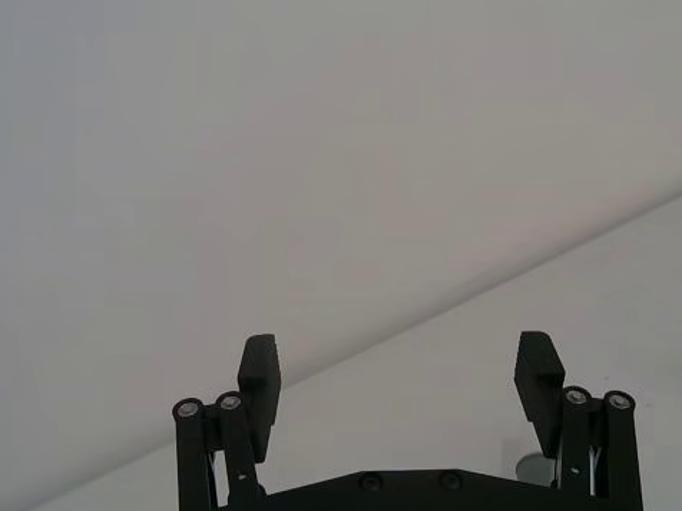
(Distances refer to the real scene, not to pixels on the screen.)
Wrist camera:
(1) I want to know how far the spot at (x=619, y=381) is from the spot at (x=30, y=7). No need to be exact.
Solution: 35 cm
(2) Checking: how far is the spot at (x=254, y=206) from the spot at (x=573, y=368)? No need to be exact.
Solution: 21 cm
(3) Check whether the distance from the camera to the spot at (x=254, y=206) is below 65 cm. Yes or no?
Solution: yes
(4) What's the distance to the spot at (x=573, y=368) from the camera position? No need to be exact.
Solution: 32 cm
